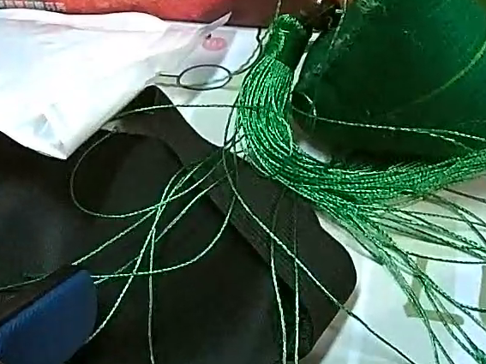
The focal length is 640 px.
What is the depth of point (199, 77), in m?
0.23
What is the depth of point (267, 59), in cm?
19.2
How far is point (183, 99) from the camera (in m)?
0.22
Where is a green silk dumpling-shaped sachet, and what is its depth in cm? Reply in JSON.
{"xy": [420, 68], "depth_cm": 15.8}
